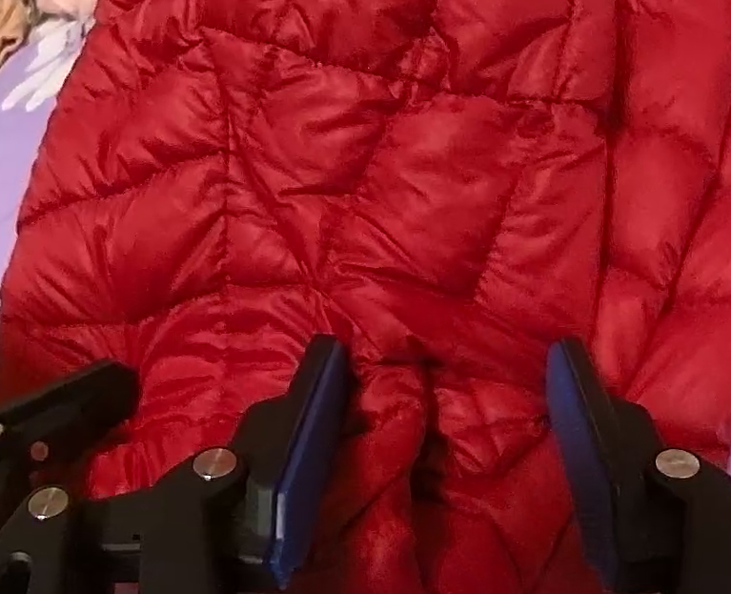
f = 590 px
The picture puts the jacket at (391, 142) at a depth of 12 cm.
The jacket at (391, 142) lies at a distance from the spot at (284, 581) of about 9 cm.
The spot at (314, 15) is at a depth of 12 cm.
